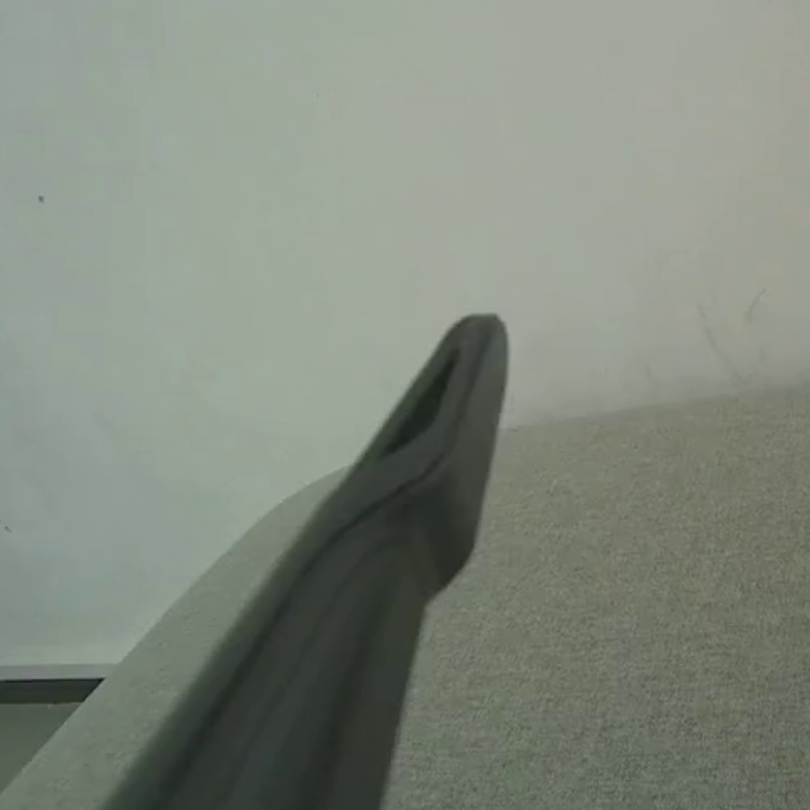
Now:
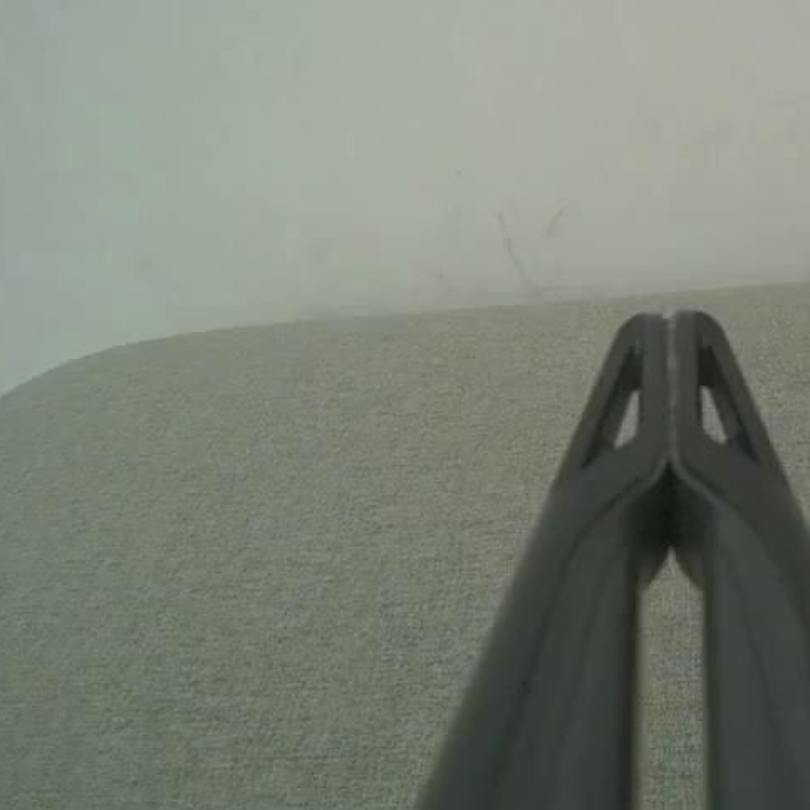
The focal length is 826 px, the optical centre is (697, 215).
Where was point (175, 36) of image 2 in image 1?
[392, 167]
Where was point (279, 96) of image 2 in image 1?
[485, 211]
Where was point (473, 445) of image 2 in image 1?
[687, 548]
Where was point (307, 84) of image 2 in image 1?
[509, 197]
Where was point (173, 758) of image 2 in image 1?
out of view
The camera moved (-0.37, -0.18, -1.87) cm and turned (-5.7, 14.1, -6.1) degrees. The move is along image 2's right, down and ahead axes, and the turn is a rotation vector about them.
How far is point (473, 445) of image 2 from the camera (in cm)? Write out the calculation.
Match in image 1: (687, 548)
Lens distortion: small
Without the rotation = (687, 548) rotated by (5.7, -14.1, 6.1) degrees = (451, 453)
Shift in x = 451 - 473 = -22 px
Pixels from centre = 451 - 697 = -246 px
Depth = (focal length * move right - pixels from centre * move ahead) / shift = (826 * (-0.37) - (-246) * (-1.87)) / (-22) = (-305.62 - 460.02) / (-22) = -765.64 / (-22) = 34.8 cm
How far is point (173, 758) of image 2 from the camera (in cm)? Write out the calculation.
Match in image 1: out of view, so can't triangulate
Estimated depth ~ 23.9 cm
